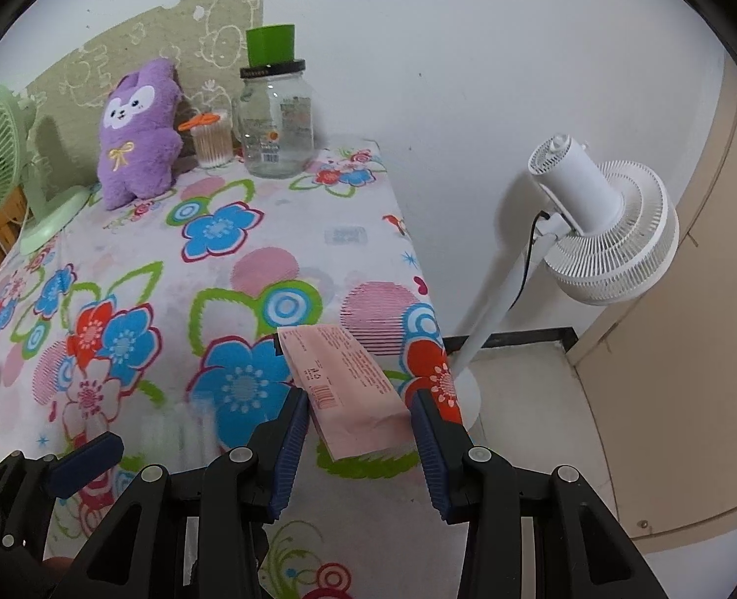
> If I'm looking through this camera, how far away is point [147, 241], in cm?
Somewhere near 26 centimeters.
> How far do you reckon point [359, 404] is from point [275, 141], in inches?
Around 12 inches.
